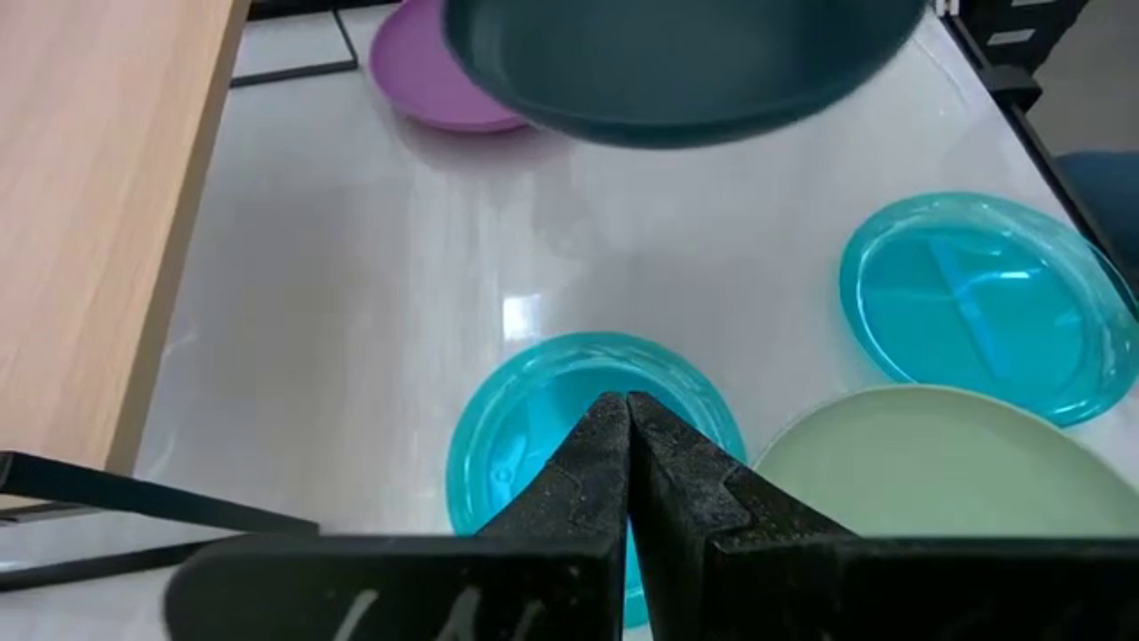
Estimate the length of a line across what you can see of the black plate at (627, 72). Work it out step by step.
Actual size ≈ 14.5 cm
Edges: (467, 73), (872, 73)
Apparent size = 872 - 467 = 405 px
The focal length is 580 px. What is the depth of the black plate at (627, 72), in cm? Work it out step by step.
Distance from the camera = focal length · actual size / apparent size = 580 · 14.5 / 405 = 20.8 cm
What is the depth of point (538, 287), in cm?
36.1
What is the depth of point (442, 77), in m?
0.455
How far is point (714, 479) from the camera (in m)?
0.070
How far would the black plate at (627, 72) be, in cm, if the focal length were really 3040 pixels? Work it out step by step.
Distance from the camera = focal length · actual size / apparent size = 3040 · 14.5 / 405 = 108.8 cm
